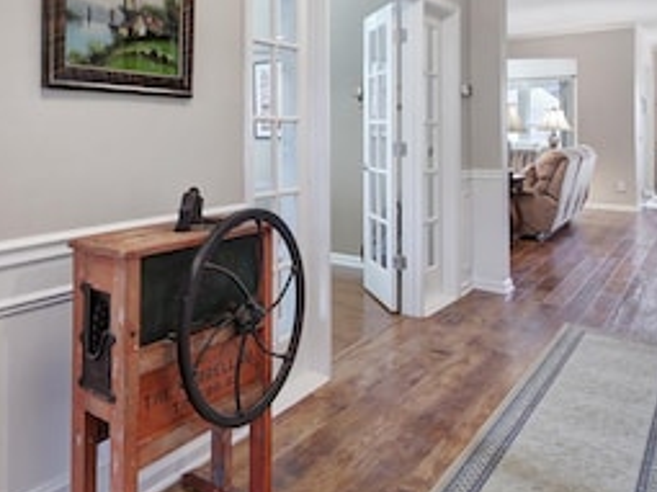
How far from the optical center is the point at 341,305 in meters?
4.44

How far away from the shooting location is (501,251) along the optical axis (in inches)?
196

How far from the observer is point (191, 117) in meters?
2.07

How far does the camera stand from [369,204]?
4.62 metres

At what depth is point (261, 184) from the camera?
8.76 ft

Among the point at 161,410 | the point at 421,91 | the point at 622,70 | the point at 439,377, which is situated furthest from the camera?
the point at 622,70

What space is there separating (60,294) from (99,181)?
0.34 m

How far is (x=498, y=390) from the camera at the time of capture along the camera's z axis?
3269mm

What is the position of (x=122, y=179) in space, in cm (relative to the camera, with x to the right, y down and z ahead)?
(-63, -20, 182)

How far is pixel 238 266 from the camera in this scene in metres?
1.70

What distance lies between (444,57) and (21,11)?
3.53 m

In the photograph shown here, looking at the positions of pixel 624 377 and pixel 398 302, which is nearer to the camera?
pixel 624 377

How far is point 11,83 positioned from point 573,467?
2290 millimetres

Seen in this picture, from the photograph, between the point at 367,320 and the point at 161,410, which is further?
the point at 367,320

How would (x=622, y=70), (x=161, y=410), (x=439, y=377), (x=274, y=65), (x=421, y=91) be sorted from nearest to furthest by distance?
(x=161, y=410), (x=274, y=65), (x=439, y=377), (x=421, y=91), (x=622, y=70)

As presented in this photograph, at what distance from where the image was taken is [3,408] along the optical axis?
5.19 feet

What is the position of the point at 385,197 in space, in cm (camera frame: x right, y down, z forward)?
(31, -35, 432)

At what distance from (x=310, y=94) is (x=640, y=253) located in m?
4.83

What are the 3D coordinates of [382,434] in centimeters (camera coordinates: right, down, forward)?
(15, 69, 273)

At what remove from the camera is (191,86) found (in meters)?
2.03

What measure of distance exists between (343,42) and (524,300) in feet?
7.46

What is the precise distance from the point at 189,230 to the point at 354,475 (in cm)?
119

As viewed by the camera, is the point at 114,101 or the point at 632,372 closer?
the point at 114,101
